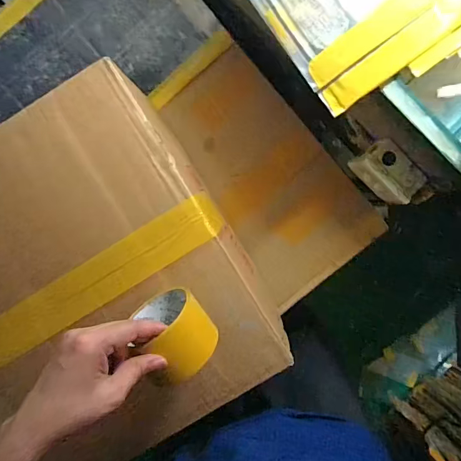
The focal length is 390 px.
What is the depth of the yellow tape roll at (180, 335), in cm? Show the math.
Endpoints: (145, 303), (200, 369)
True size ~ 9.3 cm
Size in pixels = sqrt((200 - 145)**2 + (369 - 303)**2) = 86 px
Depth = focal length * true size / size in pixels = 390 * 9.3 / 86 = 42.2 cm
